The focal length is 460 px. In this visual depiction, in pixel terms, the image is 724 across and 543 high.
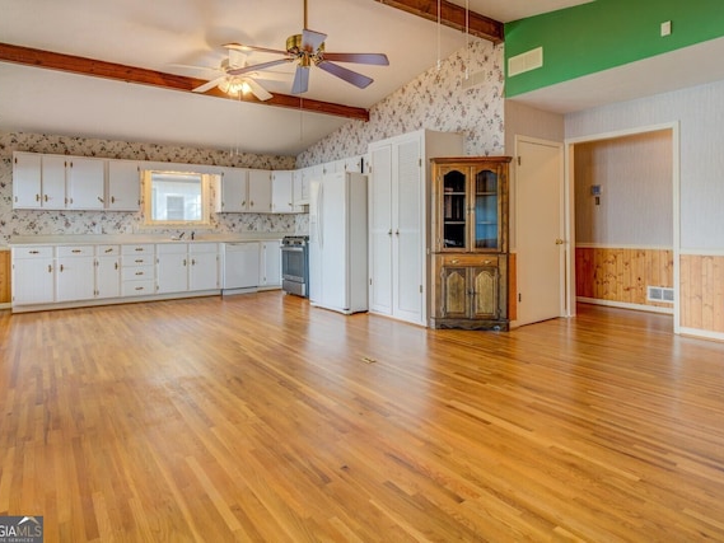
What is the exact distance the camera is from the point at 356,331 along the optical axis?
5072 millimetres

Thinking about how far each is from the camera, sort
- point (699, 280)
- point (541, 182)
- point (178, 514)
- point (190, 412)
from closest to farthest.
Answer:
point (178, 514), point (190, 412), point (699, 280), point (541, 182)

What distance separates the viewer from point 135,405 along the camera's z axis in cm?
293

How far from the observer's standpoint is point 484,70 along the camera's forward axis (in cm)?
513

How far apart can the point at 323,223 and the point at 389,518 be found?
4998 millimetres

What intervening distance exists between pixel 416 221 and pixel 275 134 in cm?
376

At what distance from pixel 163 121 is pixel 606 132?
19.5 feet

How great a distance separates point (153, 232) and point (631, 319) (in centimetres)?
720

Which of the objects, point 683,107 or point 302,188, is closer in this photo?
point 683,107

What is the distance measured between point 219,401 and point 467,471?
65.4 inches

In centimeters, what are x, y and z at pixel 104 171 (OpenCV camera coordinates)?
(-386, -151, 702)

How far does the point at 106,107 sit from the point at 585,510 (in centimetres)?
686

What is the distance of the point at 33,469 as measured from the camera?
6.99 ft

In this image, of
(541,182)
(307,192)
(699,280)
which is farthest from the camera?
(307,192)

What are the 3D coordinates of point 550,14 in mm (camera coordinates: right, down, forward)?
(1830, -2496, 4464)

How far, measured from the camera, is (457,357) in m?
3.95

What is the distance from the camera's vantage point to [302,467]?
84.1 inches

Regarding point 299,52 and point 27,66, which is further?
point 27,66

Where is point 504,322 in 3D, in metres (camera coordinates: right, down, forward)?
(1.53, 0.54, 4.93)

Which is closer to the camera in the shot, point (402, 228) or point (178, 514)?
point (178, 514)

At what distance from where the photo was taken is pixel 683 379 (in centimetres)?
330

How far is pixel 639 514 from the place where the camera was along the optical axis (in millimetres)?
1735

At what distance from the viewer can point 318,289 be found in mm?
6651
